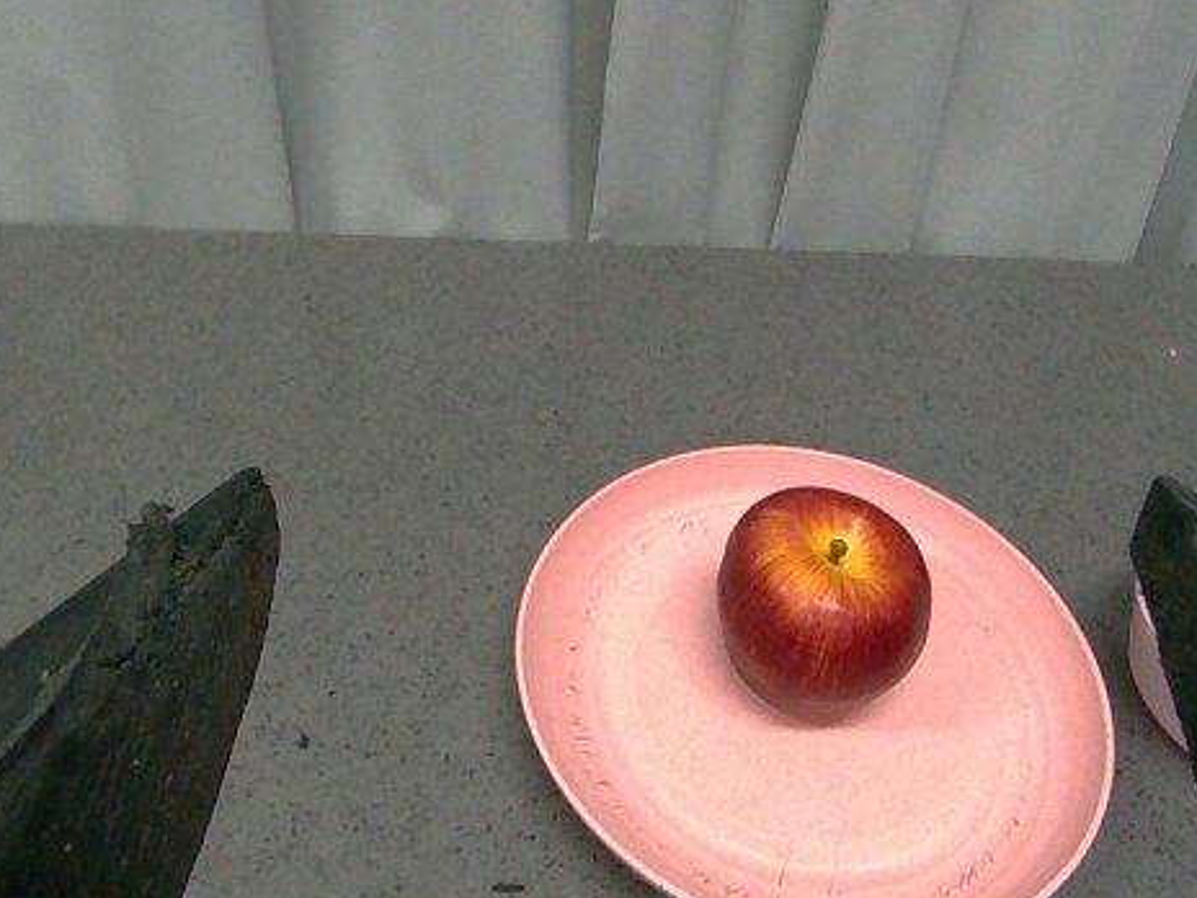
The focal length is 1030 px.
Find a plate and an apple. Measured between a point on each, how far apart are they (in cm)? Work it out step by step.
Plate: pixel (945, 806), depth ≈ 36.8 cm
Apple: pixel (824, 581), depth ≈ 36.3 cm
Difference in the image plane ≈ 9.4 cm
Depth difference = 36.8 - 36.3 = 0.5 cm
Distance = √(difference in the image plane² + depth difference²) = √(9.4² + 0.5²) = 9.4 cm
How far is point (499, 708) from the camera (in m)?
0.397
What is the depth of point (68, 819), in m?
0.067
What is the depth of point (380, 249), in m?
0.683
